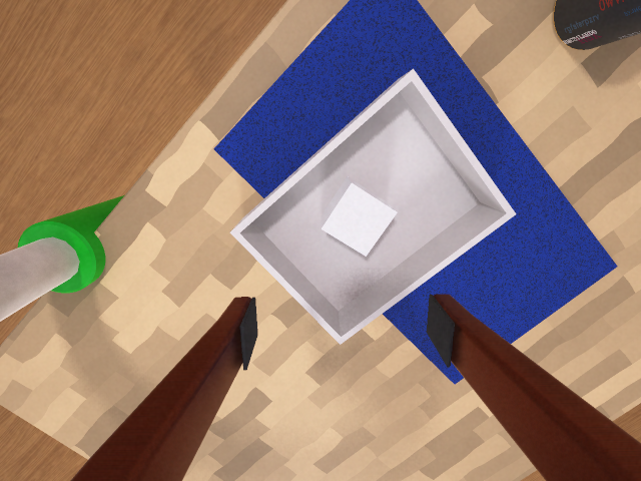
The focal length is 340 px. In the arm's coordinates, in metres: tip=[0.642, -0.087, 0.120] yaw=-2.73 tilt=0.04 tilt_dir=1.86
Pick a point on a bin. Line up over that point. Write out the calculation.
Bin: pixel (402, 174)
Spot straight below the gripper: (329, 217)
Offset right in the picture: about 0.084 m
Offset up in the picture: about 0.035 m
Picture right, in the arm's axes = (cos(yaw), sin(yaw)) = (cos(-2.73), sin(-2.73)) = (-0.916, -0.400)
Picture up, in the arm's axes = (-sin(yaw), cos(yaw)) = (0.400, -0.916)
Move = offset right * picture right + offset up * picture up = 0.084 * (-0.916, -0.400) + 0.035 * (0.400, -0.916) = (-0.063, -0.066) m
Goal = tip + move = (0.642, -0.087) + (-0.063, -0.066) = (0.579, -0.153) m
Distance to move = sqrt((-0.063)^2 + (-0.066)^2) = 0.091 m
Lined up before the move (within 0.02 m)? 0.091 >= 0.02, so no
